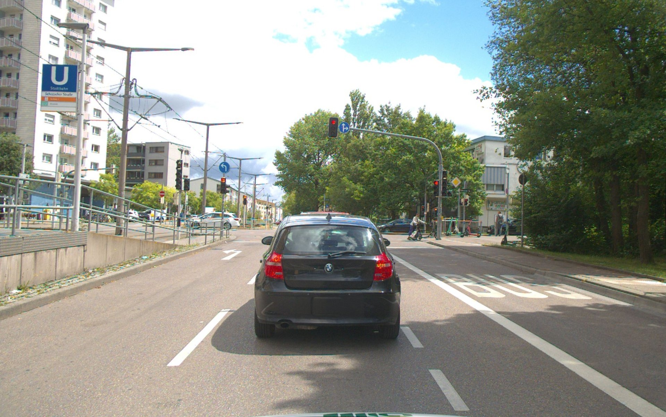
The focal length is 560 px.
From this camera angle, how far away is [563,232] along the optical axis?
21.8m

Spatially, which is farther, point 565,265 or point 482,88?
point 482,88

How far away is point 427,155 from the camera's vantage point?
56.6 metres

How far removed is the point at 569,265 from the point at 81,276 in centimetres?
1234

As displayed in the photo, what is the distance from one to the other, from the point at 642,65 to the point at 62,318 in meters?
15.7

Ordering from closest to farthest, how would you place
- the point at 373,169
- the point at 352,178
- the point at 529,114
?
the point at 529,114 → the point at 373,169 → the point at 352,178

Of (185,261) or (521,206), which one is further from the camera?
(521,206)

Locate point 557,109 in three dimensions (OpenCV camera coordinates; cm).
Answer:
(616, -256, 1576)

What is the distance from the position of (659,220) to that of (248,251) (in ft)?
56.2

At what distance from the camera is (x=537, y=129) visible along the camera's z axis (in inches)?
613

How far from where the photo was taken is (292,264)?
6.12 meters

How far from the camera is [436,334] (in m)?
6.98

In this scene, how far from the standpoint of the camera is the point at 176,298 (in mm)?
9314

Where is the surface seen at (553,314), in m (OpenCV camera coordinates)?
(3.25, 1.58, 8.48)

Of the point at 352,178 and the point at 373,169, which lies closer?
the point at 373,169

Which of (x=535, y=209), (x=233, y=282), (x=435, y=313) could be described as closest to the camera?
(x=435, y=313)

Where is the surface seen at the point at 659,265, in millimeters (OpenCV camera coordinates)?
(9155, 1626, 15948)

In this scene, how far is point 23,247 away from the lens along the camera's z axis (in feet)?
29.1

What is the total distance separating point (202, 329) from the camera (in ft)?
23.1

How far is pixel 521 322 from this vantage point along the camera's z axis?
25.5 ft

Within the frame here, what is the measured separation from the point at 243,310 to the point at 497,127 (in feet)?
61.8

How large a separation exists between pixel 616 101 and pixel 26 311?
54.7 feet

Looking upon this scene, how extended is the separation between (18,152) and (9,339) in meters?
64.9
